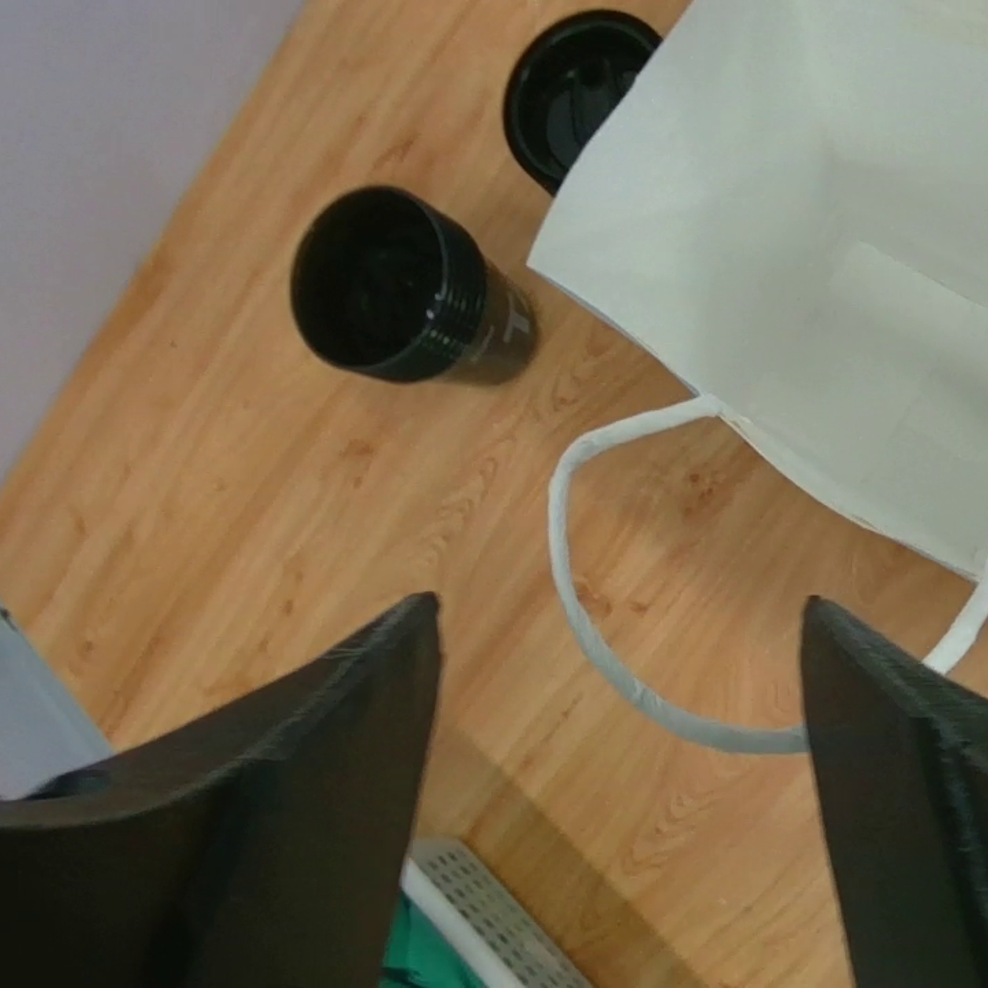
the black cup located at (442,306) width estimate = 10.8 cm.
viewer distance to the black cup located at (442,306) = 40.9 cm.
